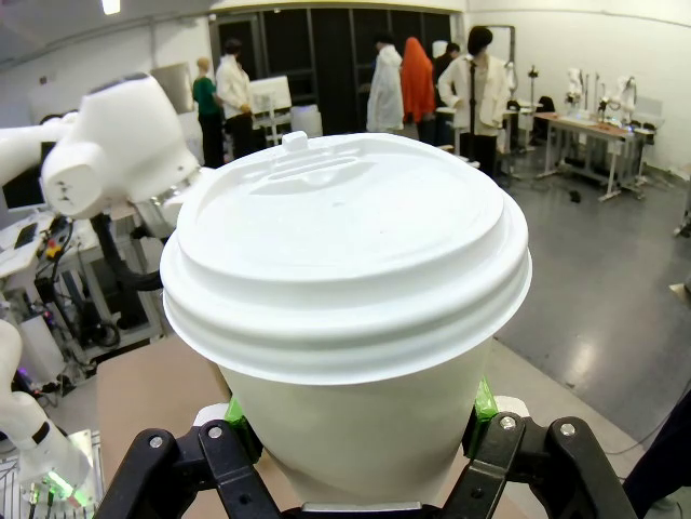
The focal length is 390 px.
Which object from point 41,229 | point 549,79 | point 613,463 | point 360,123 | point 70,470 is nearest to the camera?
point 70,470

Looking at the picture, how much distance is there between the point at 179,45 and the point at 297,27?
77.19 inches

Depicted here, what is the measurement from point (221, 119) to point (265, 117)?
0.817 meters

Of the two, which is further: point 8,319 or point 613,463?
point 8,319

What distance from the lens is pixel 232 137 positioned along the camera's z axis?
4135 millimetres

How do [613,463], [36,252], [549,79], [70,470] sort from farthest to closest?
[549,79]
[36,252]
[613,463]
[70,470]

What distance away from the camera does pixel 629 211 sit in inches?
135.26

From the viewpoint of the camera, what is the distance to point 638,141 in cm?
380.5

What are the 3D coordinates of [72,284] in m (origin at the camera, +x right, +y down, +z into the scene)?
(-1.679, 0.101, 2.022)

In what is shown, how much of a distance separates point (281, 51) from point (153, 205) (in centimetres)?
648.9

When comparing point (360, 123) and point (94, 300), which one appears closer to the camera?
point (94, 300)

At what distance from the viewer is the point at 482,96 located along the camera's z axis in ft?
9.224

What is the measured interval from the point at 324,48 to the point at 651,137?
5294 mm

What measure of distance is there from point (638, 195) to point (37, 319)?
5.832 metres

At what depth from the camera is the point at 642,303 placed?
7.114ft

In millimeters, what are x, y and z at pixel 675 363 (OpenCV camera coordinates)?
(1897, 548, 1645)

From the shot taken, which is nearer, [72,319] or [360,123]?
[72,319]

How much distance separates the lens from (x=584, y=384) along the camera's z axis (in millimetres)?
1698

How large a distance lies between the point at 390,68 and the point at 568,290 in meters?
2.452

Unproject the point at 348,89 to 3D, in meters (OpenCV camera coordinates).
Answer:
(0.044, -3.187, 6.544)

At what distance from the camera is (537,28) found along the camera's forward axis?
17.023 ft

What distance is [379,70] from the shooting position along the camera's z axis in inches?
131.72

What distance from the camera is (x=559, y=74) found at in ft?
16.883
